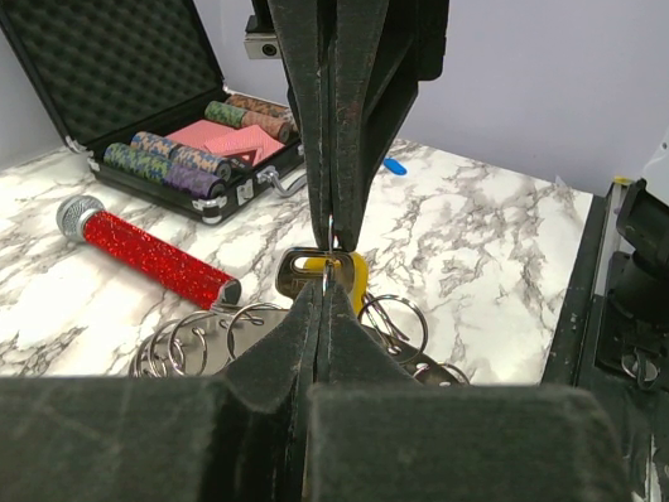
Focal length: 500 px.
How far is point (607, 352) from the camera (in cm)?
45.7
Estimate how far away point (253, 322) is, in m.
0.459
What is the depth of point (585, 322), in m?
0.500
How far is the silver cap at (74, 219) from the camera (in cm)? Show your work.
Actual size ≈ 4.7 cm
Endpoints: (65, 234), (89, 196)
Size in pixels = √((89 - 65)² + (234 - 196)²) = 45 px
Distance = focal length · actual size / size in pixels = 500 · 4.7 / 45 = 52.2 cm
